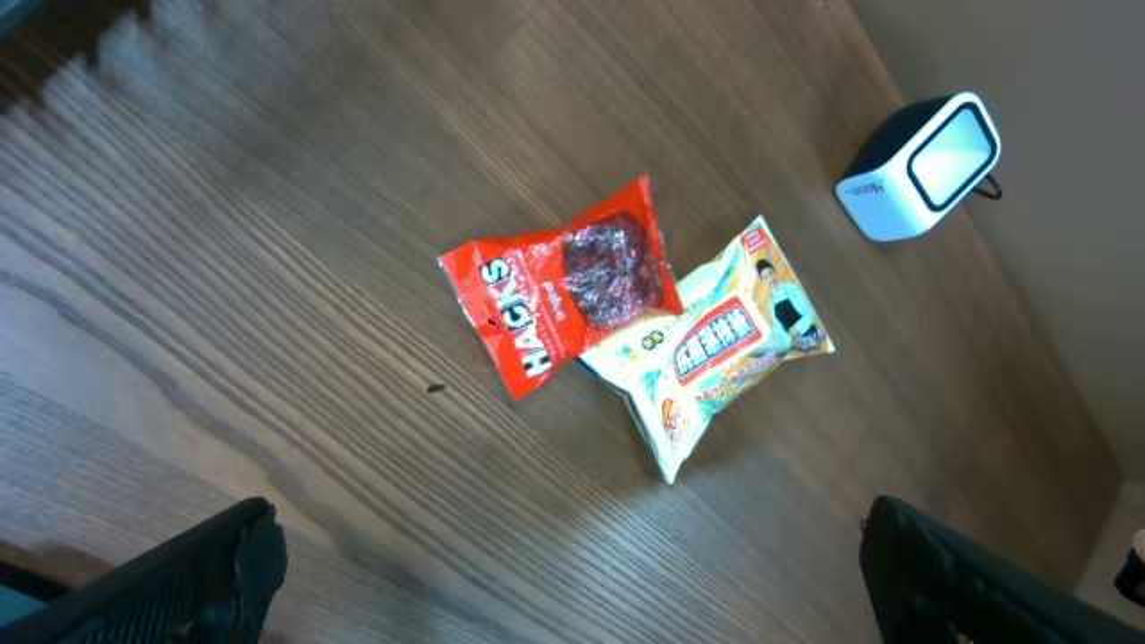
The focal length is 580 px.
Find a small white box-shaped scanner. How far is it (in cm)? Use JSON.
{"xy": [932, 151], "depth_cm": 51.9}
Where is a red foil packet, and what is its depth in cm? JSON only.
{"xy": [555, 285], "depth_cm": 40.9}
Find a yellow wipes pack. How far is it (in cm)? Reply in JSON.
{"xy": [682, 360], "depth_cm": 46.9}
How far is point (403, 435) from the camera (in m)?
0.404
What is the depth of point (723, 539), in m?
0.545
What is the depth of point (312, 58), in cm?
35.8
